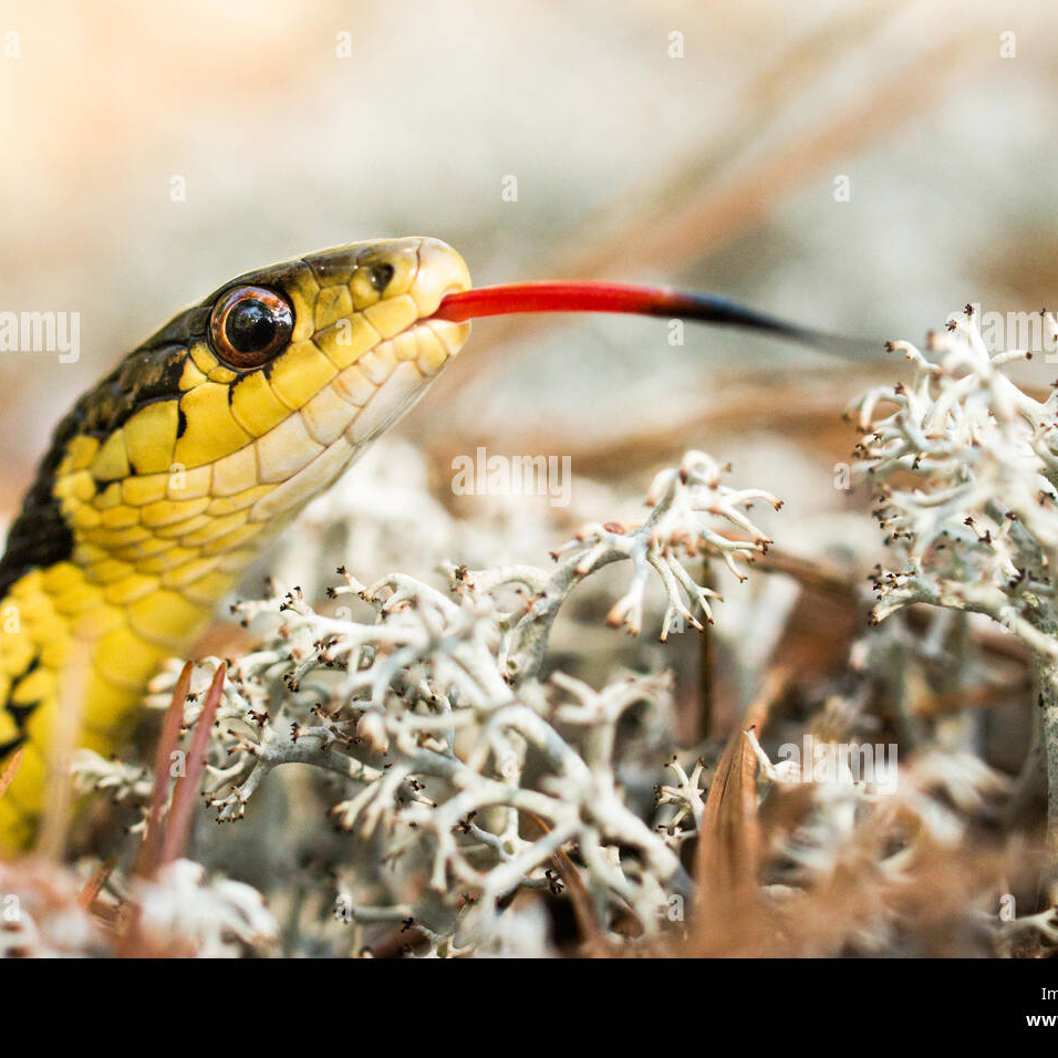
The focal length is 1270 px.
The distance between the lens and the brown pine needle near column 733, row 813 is 5 cm.
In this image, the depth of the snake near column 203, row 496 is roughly 7 cm.
